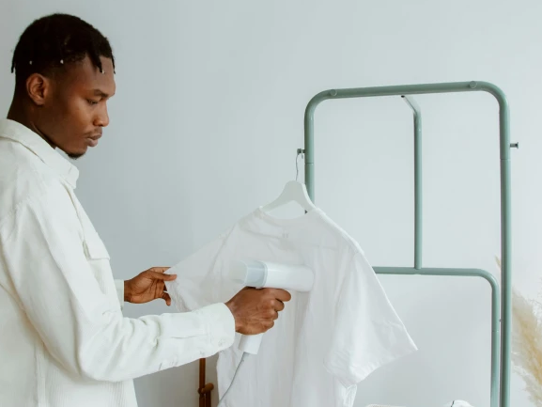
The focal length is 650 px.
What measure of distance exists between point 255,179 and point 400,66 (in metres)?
0.56

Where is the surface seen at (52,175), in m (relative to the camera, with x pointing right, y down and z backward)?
(-0.35, -0.05, -1.03)

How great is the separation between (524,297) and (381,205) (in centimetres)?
48

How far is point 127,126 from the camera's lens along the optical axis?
215 centimetres

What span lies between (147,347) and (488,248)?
1219 mm

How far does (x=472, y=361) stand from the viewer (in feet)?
6.26

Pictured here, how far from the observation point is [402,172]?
1.96 m

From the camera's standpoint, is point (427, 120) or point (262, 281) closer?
point (262, 281)

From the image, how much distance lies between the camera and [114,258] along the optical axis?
2168 millimetres

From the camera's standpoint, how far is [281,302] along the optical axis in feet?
4.20

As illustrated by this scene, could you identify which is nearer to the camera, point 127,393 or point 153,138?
point 127,393

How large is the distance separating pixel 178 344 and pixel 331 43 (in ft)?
4.10

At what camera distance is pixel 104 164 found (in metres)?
2.17

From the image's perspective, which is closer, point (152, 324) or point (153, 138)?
point (152, 324)

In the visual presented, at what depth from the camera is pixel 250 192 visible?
206 centimetres

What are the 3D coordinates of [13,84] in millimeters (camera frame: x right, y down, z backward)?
(-886, -411, -2210)

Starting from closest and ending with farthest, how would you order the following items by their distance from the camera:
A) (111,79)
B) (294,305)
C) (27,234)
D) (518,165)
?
(27,234), (111,79), (294,305), (518,165)

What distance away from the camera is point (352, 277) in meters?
1.28

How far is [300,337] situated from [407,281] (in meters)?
0.68

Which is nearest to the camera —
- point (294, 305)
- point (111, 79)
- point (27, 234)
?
point (27, 234)

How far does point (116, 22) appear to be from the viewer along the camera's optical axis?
217 centimetres

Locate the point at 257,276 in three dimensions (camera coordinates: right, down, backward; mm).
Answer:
(-25, 136, -1208)

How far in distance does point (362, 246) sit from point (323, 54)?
605mm
